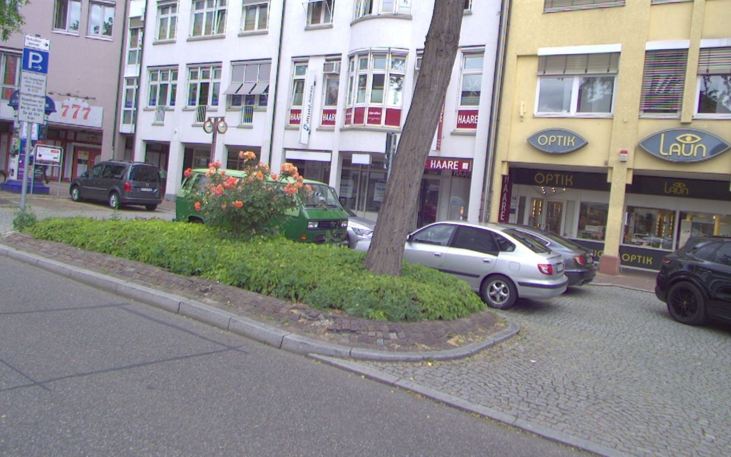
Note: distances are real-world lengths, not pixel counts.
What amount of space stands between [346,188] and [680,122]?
14168 millimetres

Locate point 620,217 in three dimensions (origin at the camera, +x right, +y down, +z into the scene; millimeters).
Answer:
(7772, -311, 15442)

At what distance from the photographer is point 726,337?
8.63 meters

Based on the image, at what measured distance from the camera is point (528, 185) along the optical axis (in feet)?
64.3

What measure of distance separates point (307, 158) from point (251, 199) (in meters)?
14.4

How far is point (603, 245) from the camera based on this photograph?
1803 centimetres

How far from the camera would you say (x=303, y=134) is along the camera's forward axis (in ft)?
71.7

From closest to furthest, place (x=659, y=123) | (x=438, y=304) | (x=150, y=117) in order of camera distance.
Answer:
(x=438, y=304), (x=659, y=123), (x=150, y=117)

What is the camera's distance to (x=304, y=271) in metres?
6.87

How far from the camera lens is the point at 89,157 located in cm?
3470

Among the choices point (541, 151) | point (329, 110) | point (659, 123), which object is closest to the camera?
point (659, 123)

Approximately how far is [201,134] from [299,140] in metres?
6.58

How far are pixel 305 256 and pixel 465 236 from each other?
142 inches

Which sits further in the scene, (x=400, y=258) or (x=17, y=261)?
(x=17, y=261)

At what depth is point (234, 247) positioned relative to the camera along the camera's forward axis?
7808 millimetres

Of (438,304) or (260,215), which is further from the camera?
(260,215)

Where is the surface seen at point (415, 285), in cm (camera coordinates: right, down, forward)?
(66, 71, 679)

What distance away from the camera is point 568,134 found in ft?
53.2

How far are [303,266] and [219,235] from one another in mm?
2625

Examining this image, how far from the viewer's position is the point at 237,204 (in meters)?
8.02

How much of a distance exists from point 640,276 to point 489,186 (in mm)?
5462

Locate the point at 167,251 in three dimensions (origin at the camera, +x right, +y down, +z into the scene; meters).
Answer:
(-2.92, 0.33, 7.85)

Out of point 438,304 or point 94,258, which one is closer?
point 438,304
